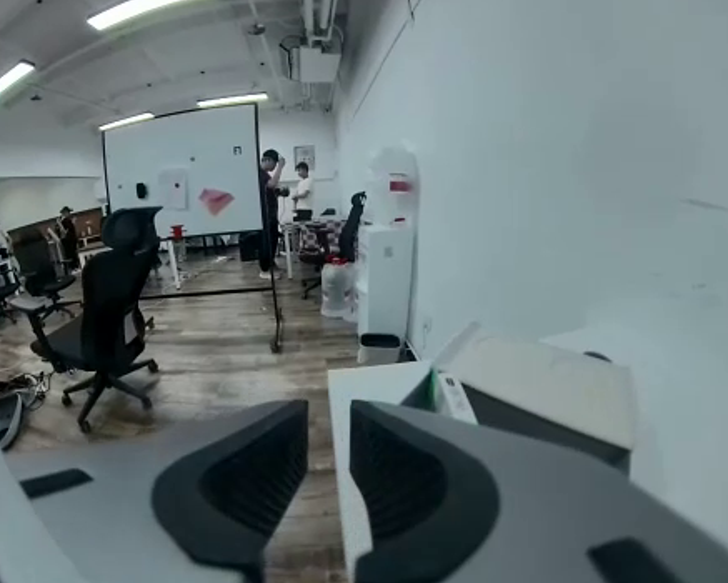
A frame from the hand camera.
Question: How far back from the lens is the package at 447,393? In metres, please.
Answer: The depth is 0.241m.

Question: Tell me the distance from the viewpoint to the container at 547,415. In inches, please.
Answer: Estimated at 8.1in.

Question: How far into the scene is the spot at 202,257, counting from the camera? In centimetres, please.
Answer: The depth is 396.5cm.

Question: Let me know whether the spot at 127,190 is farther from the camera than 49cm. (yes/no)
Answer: yes

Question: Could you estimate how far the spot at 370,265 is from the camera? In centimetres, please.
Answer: 140.4cm or so.

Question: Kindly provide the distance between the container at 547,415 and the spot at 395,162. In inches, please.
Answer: Around 53.4in, point to point.

